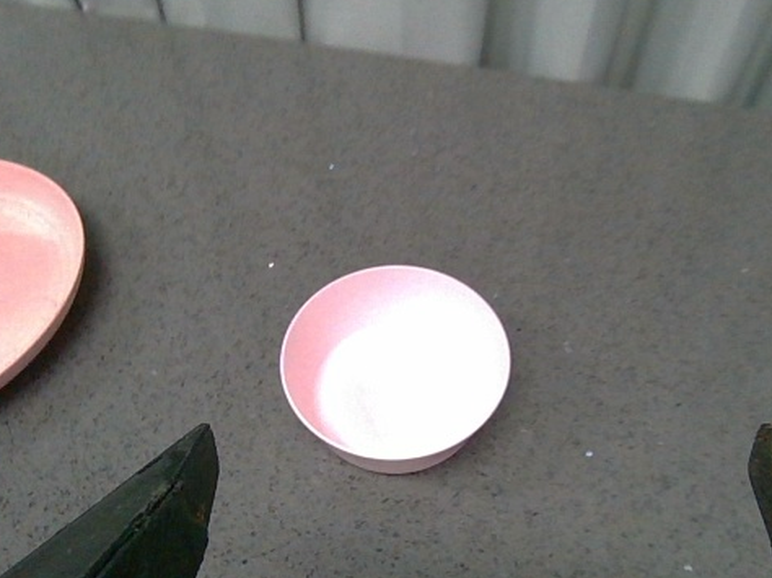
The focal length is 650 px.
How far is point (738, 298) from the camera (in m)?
0.432
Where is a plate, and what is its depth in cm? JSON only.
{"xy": [12, 235], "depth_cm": 44.7}
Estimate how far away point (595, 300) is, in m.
0.427
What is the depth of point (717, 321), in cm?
41.9
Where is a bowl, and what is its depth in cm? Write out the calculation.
Location: (394, 354)
Edge pixels: (319, 438), (469, 288)
Size in pixels = sqrt((469 - 319)**2 + (438 - 288)**2) = 212 px
Real size ~ 11.8 cm
Depth = focal length * real size / size in pixels = 650 * 11.8 / 212 = 36.2 cm
